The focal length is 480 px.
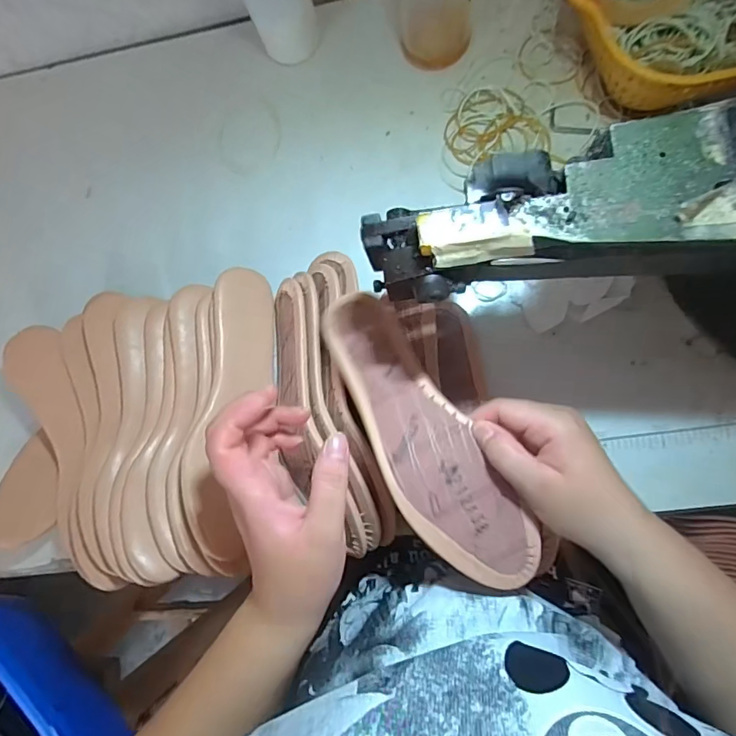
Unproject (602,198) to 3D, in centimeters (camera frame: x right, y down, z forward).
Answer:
(11.9, -8.6, 24.3)

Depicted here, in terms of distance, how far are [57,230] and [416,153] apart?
37.4cm

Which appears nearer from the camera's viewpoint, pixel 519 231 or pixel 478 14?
pixel 519 231

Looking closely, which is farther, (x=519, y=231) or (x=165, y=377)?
(x=165, y=377)

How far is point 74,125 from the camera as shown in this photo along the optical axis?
494mm

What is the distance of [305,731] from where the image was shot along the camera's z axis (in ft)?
0.802

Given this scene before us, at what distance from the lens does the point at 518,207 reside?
0.815ft

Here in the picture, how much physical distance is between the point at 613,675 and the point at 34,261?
0.610 m

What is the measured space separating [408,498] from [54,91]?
55.0 cm

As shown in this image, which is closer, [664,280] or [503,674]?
[503,674]

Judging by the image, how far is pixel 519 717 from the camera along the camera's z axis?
21.2 cm

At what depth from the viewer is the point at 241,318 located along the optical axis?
0.432 metres

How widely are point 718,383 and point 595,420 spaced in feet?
0.333

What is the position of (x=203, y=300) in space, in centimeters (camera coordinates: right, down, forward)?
(-14.9, -6.1, 43.4)

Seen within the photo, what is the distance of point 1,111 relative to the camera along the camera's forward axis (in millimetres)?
506

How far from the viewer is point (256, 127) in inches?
18.62

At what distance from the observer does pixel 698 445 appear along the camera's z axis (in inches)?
15.47

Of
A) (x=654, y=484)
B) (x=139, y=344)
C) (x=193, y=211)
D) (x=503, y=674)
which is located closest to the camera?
(x=503, y=674)

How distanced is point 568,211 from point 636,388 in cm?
22.0

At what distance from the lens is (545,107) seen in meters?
0.430

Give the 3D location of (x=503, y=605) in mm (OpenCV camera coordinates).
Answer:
(91, 160, 323)

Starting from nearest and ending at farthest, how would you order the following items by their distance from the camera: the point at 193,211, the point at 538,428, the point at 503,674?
the point at 503,674 < the point at 538,428 < the point at 193,211

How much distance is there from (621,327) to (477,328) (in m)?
0.119
